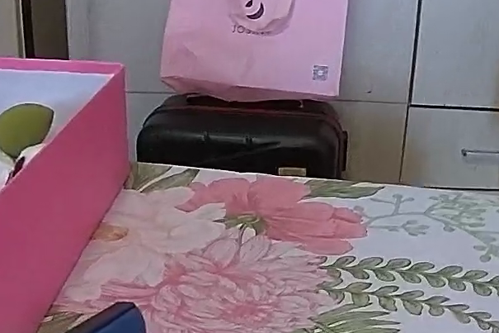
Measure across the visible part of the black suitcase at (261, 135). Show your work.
Real size ≈ 35.8 cm
Endpoints: (144, 126), (348, 142)
Size in pixels = √((348 − 144)² + (142 − 126)²) = 205 px
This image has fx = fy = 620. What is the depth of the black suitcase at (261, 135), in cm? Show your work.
Depth = focal length × real size / size in pixels = 620 × 35.8 / 205 = 108.3 cm
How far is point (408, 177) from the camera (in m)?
1.315
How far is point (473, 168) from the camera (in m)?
1.314
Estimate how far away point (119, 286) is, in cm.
41.8
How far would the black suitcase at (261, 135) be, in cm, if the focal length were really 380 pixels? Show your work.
Depth = focal length × real size / size in pixels = 380 × 35.8 / 205 = 66.4 cm
